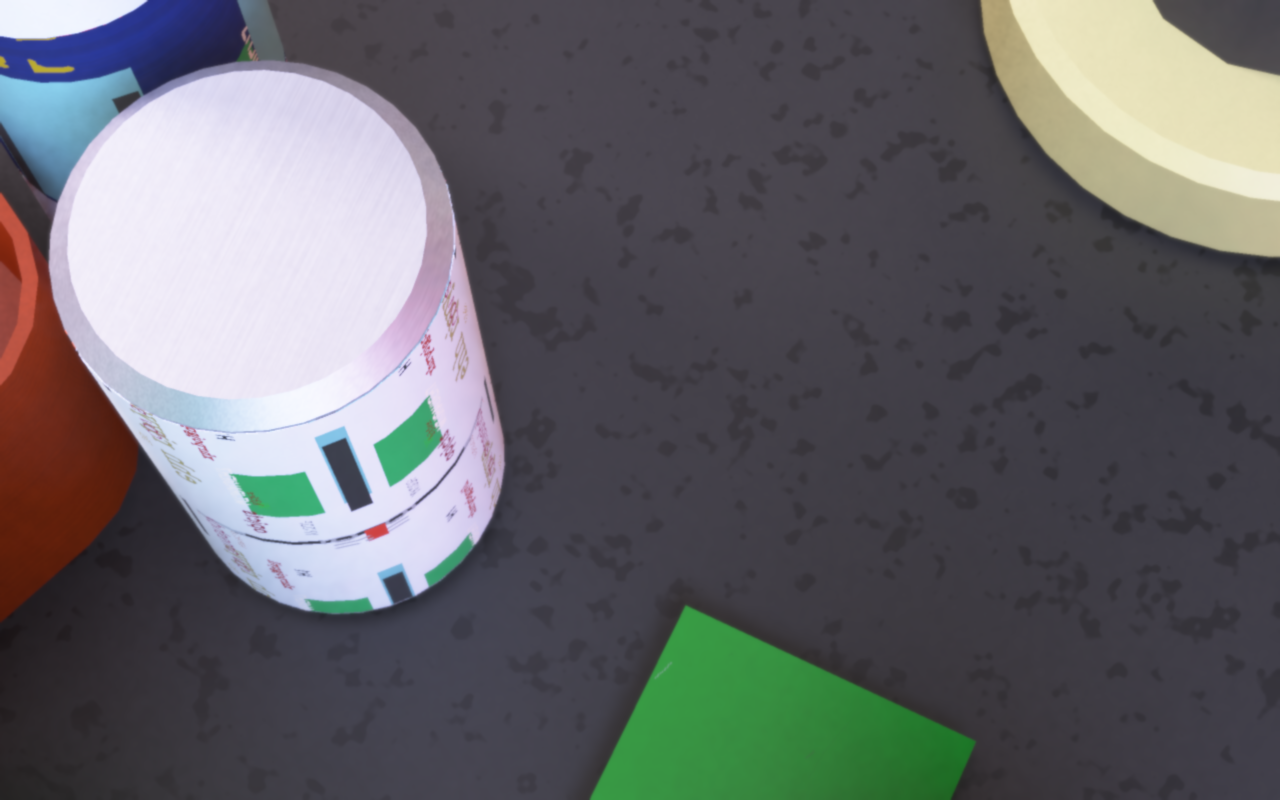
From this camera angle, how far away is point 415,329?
0.36 metres

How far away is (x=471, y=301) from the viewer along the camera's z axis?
0.40 m

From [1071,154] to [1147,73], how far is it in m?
0.03

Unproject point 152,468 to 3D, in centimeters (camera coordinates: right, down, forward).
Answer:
(-10.3, 1.5, 48.0)

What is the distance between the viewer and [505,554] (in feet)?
1.55

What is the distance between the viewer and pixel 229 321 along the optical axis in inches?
14.14

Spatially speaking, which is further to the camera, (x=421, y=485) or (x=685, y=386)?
(x=685, y=386)

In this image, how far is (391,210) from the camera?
36.5 cm

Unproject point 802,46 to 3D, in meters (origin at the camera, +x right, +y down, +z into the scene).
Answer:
(0.037, -0.080, 0.512)

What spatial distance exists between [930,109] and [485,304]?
10.9cm

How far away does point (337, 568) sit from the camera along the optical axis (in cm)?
43.2

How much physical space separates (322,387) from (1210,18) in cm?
21.1

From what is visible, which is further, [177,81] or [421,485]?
[421,485]

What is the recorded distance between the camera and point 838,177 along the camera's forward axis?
0.50 metres

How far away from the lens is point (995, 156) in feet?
1.65

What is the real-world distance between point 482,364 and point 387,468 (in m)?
0.04

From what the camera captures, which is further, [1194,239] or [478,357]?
[1194,239]
